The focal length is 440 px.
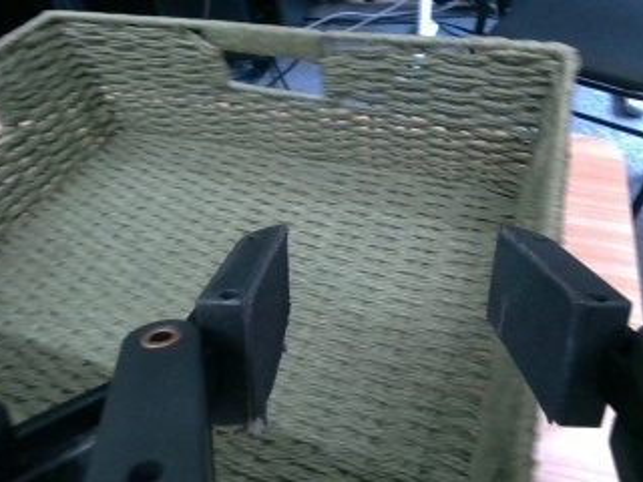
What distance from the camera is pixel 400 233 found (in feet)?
0.994

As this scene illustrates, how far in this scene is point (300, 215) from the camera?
0.330m

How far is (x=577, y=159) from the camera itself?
1.089 ft

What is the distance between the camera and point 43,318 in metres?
0.303

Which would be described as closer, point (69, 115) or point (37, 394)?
point (37, 394)

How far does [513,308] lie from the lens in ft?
0.304

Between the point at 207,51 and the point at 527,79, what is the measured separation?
0.714ft

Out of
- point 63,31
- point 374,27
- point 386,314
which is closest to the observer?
point 386,314

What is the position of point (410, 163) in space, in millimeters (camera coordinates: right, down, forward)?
(68, -59, 328)

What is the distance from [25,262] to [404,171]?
0.968 ft

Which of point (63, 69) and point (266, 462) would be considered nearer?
point (266, 462)

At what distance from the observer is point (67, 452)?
64 millimetres

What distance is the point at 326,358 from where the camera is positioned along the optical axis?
25.3cm

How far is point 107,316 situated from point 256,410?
25.2cm

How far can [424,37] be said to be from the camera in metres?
0.251

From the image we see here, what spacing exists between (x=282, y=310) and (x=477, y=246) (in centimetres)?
21.8

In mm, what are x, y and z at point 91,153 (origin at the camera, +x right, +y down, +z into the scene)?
(-208, -80, 409)
